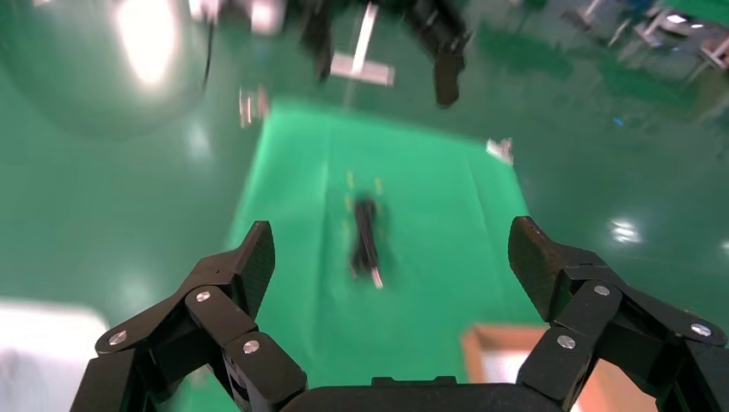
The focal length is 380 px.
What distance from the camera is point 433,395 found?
67 millimetres

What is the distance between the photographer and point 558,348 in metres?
0.080
